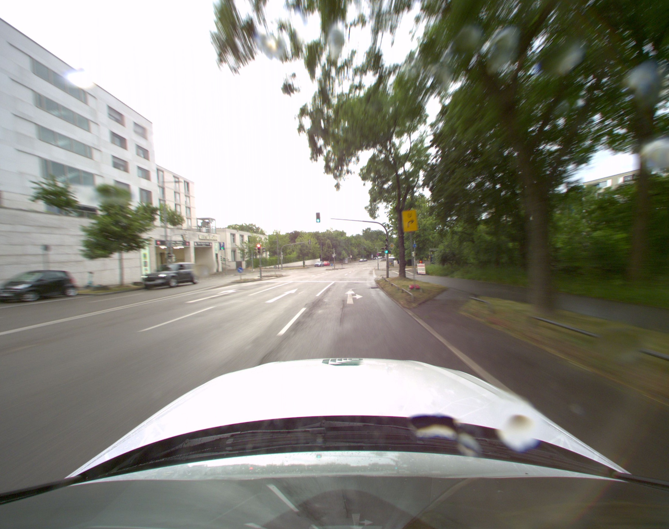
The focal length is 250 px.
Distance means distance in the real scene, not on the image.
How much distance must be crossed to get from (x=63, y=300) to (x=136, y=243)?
6046 millimetres

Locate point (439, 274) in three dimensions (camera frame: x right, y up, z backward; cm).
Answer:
(845, -93, -2105)

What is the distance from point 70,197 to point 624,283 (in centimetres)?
3557

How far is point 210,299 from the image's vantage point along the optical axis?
34.9ft

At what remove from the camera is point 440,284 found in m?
14.6

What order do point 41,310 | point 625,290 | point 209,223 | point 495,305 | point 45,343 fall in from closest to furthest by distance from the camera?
1. point 45,343
2. point 495,305
3. point 625,290
4. point 41,310
5. point 209,223

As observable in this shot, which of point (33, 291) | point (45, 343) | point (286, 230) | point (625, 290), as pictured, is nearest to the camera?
point (45, 343)

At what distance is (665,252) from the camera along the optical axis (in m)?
9.95

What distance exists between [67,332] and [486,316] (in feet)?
32.4

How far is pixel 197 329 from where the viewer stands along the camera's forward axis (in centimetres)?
590

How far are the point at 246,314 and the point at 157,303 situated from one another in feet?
16.9

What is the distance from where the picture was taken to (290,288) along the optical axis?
15116 millimetres

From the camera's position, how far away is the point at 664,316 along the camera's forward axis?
5625mm

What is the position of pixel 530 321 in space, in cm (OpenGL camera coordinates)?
(368, -110, -481)

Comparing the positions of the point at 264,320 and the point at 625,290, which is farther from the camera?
the point at 625,290

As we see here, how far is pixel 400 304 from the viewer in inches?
353

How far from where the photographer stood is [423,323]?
6146mm

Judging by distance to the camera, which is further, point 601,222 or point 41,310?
point 601,222

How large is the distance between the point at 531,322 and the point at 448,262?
17.7 meters

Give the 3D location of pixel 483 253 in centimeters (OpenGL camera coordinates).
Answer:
(921, 60, -1593)

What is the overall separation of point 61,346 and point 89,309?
20.6 ft

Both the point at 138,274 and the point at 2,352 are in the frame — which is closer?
the point at 2,352

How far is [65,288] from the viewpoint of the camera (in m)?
14.5
